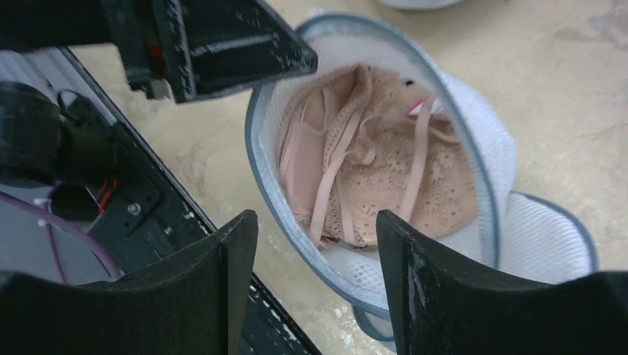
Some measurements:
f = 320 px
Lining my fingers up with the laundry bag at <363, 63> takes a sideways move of 3 cm to the right.
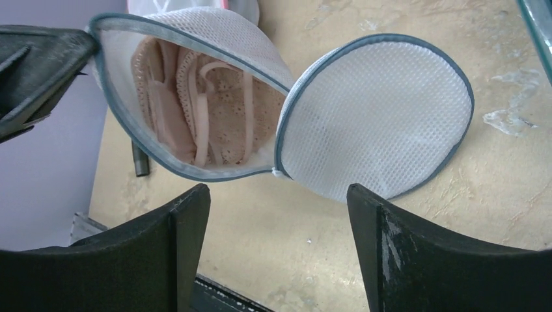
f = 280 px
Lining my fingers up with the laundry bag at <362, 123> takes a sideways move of 7 cm to the right.
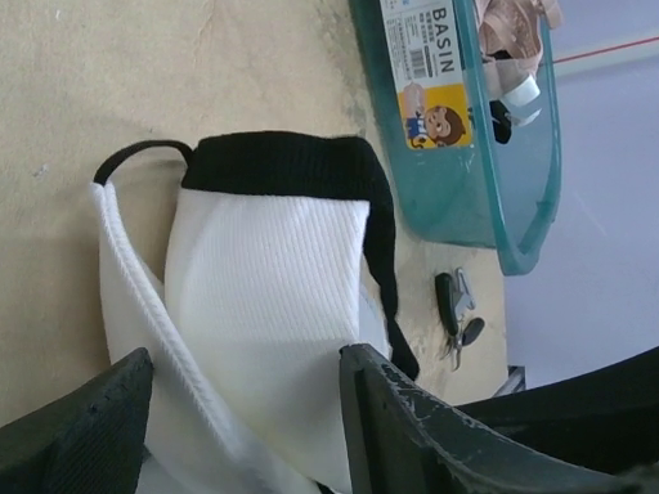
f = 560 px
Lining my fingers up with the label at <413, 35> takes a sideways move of 9 cm to the right.
